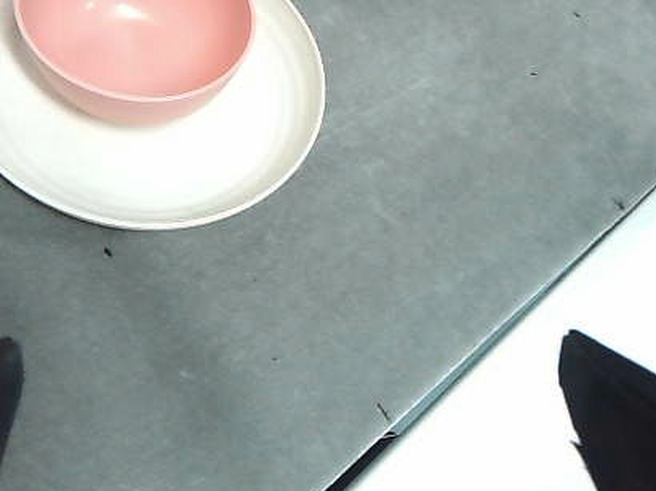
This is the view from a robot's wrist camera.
How far do I need to slide sideways to line up with the bowl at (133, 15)? 9.5 centimetres left
How far do I need to slide sideways to line up with the white plate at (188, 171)? 5.9 centimetres left
